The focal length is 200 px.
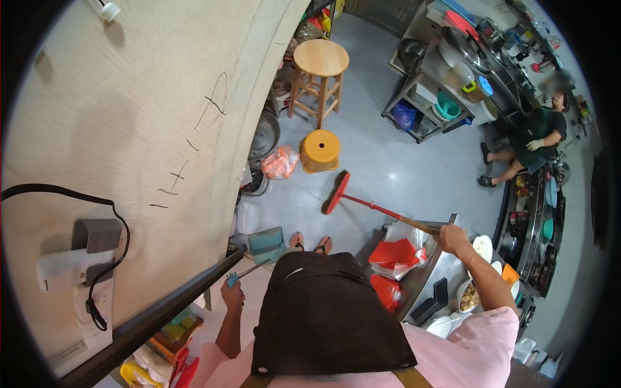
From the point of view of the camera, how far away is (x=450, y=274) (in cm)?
69.1

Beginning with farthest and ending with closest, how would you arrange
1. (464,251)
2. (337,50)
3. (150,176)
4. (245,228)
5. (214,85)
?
(245,228) > (337,50) > (464,251) > (214,85) > (150,176)

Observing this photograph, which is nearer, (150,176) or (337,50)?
(150,176)

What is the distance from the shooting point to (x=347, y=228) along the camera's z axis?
4.766 feet

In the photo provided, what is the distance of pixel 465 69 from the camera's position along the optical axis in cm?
64.9

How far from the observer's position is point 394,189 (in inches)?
57.76

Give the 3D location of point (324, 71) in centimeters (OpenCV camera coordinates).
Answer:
(9.2, -62.5, 80.4)

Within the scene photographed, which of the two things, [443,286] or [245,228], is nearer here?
[443,286]

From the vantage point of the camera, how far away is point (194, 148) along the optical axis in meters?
0.32

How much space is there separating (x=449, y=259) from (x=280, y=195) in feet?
3.87

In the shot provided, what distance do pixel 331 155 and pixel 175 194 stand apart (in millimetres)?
1106

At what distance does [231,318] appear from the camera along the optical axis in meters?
0.49

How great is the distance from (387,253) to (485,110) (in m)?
1.80

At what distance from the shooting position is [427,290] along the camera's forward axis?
0.67 m

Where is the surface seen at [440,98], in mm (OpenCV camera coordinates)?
(934, -702, 988)

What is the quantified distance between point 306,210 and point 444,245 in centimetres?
107.1

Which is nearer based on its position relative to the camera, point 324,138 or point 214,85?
point 214,85

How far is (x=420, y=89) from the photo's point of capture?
0.98 m

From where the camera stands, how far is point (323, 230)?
1433mm

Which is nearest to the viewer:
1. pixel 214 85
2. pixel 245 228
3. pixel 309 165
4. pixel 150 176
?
pixel 150 176

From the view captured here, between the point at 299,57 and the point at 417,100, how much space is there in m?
0.82

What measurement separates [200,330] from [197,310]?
0.23 metres

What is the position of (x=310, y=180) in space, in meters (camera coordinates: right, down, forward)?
(0.042, -0.154, 1.493)
